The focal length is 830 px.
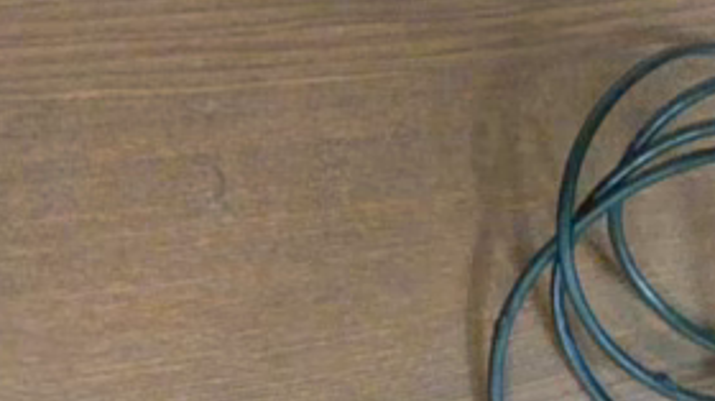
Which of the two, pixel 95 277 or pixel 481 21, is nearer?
pixel 95 277

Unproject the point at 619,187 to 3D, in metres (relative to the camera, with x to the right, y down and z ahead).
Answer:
(0.098, -0.005, 0.314)

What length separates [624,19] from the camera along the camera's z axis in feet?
1.158

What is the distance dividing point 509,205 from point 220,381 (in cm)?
13.3

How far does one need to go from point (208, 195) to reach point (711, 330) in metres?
0.209

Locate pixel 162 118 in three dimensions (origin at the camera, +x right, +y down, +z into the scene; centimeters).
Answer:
(-7.9, -3.3, 33.5)

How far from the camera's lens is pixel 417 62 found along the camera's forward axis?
34.5 cm

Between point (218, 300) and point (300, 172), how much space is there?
0.194 feet

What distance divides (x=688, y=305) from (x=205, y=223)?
197 mm

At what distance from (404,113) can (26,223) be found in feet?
0.514

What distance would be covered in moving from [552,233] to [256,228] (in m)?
0.119

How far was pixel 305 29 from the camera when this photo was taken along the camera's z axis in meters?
0.343

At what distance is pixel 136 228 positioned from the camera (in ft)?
1.080

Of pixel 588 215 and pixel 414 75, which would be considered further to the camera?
pixel 414 75

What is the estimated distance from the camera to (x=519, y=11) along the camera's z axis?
1.149 ft

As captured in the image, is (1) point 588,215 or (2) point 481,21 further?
(2) point 481,21

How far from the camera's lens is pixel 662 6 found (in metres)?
0.355

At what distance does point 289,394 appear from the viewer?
1.072ft

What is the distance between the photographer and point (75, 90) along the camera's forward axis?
334 millimetres

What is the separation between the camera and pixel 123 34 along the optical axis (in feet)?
1.108

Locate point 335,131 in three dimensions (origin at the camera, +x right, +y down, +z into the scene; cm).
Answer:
(-0.9, -2.9, 33.9)
